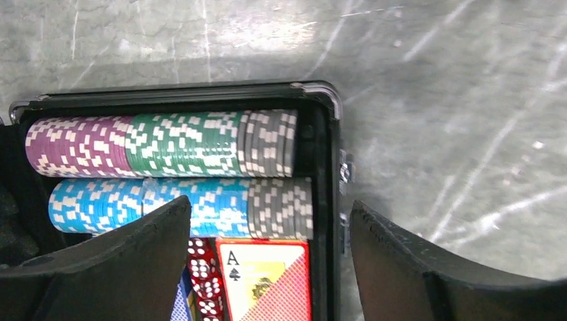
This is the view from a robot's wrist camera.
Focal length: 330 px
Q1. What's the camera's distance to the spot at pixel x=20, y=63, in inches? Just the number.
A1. 9.1

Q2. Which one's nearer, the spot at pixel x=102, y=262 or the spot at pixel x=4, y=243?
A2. spot at pixel x=102, y=262

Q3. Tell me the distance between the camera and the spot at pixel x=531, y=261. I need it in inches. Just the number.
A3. 9.3

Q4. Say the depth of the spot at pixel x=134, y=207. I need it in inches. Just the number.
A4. 8.2

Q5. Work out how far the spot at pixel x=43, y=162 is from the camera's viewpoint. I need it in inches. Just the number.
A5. 8.0

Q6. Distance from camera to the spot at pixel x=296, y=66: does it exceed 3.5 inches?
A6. Yep.

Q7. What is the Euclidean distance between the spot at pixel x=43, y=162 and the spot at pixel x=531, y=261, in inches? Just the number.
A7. 13.4

